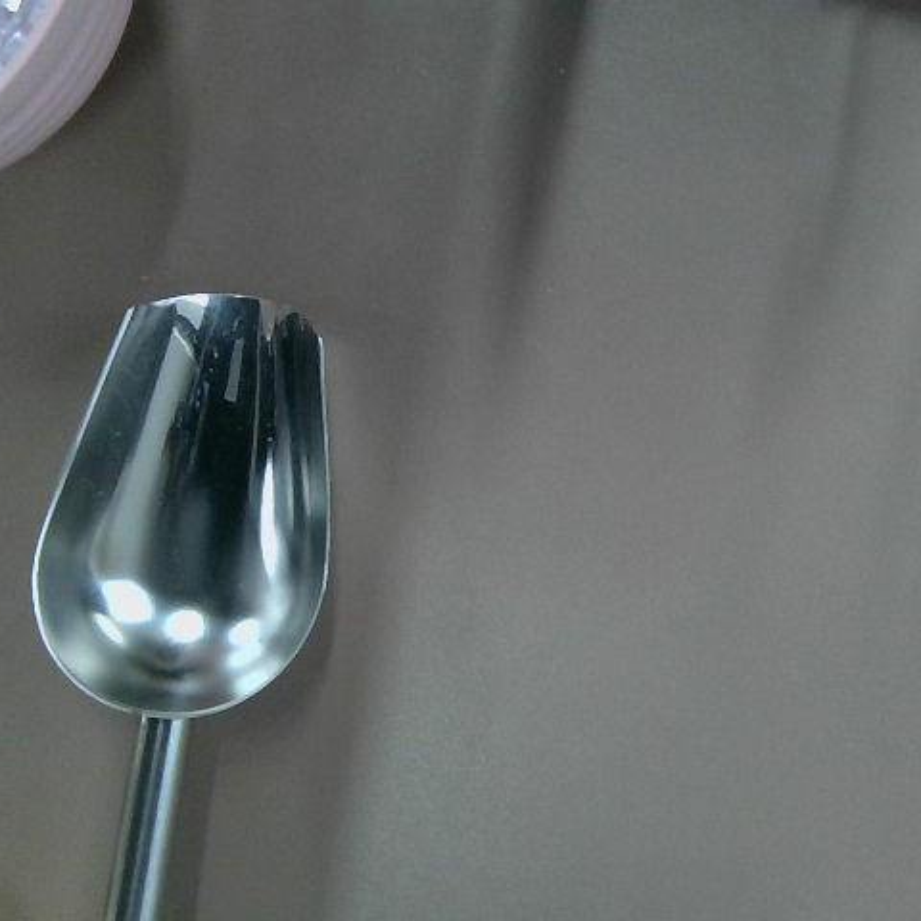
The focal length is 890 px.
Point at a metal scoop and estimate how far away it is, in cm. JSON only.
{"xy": [179, 580], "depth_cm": 30.7}
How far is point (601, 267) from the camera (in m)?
0.334
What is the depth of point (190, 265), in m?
0.332
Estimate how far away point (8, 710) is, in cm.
34.1
